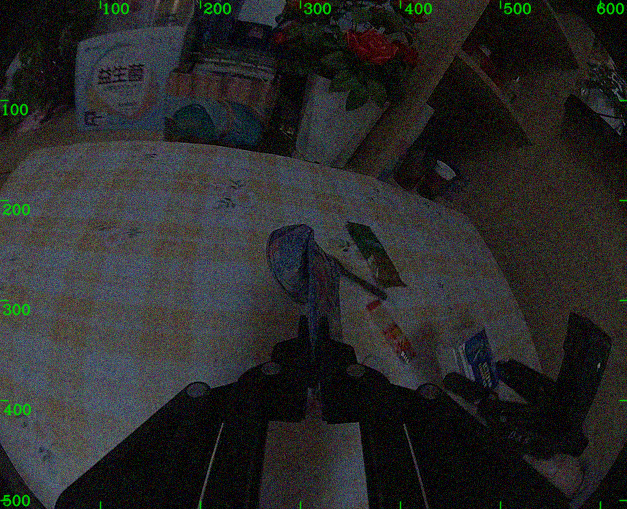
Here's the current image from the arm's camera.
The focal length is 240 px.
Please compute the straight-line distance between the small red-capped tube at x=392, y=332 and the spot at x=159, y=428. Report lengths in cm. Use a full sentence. The small red-capped tube at x=392, y=332 and the spot at x=159, y=428 sit about 25.4 cm from each other.
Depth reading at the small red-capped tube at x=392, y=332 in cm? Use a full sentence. From where the picture was taken, the small red-capped tube at x=392, y=332 is about 25.7 cm away.
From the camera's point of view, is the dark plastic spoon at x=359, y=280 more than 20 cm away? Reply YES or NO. YES
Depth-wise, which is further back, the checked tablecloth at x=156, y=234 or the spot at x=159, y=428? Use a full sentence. Checking the checked tablecloth at x=156, y=234 against the spot at x=159, y=428, the farther from the camera turns out to be the checked tablecloth at x=156, y=234.
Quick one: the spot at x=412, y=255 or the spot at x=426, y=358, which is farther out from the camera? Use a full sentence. From the camera's viewpoint, the farther of the spot at x=426, y=358 and the spot at x=412, y=255 is the spot at x=412, y=255.
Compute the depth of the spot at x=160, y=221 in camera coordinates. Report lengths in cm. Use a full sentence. In camera coordinates, the spot at x=160, y=221 has a depth of 23.7 cm.
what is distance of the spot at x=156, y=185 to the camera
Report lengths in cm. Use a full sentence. The spot at x=156, y=185 is at a depth of 26.4 cm.
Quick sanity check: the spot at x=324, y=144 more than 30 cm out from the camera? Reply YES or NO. YES
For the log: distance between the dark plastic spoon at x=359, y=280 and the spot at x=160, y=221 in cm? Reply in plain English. Straight-line distance, the dark plastic spoon at x=359, y=280 to the spot at x=160, y=221: 25.1 cm.
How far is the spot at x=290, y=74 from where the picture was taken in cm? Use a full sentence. The range from the camera to the spot at x=290, y=74 is 48.2 cm.
